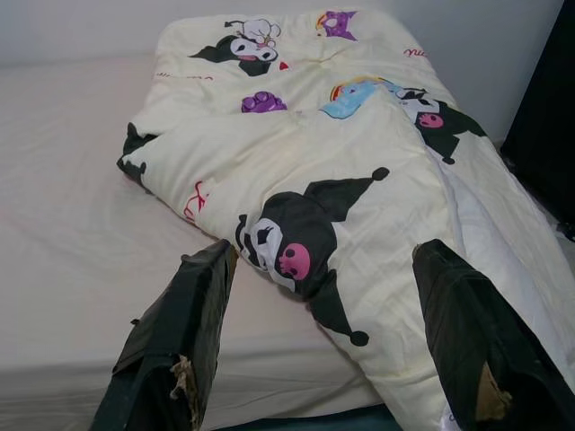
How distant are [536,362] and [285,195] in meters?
0.351

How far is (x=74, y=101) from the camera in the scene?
2.666 ft

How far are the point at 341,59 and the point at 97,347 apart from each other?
27.27 inches

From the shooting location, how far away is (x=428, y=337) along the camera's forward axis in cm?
9.8

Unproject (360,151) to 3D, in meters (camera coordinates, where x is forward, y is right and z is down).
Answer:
(0.425, 0.082, -0.071)

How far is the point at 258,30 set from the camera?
0.860m

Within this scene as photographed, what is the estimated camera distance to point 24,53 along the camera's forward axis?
949 mm

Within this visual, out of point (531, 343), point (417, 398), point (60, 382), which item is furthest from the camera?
point (60, 382)

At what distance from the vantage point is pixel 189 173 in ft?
1.622

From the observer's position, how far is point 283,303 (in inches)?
17.07

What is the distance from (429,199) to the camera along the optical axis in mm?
353

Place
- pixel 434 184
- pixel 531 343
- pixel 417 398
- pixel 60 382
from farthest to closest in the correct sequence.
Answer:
pixel 60 382, pixel 434 184, pixel 417 398, pixel 531 343

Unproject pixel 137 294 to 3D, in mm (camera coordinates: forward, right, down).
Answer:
(455, -193, 103)

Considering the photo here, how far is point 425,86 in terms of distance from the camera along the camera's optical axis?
2.296ft

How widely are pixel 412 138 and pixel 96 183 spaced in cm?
49.8

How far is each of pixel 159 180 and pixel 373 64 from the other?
0.508 m

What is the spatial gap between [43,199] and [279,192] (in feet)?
1.375

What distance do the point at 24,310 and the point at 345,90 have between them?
0.606m

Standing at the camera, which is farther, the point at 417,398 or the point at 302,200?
the point at 302,200

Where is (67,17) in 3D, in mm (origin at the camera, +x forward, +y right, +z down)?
(892, -551, -483)

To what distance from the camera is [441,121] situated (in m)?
0.598

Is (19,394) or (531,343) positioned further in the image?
(19,394)

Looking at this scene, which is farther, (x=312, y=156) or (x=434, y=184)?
(x=312, y=156)
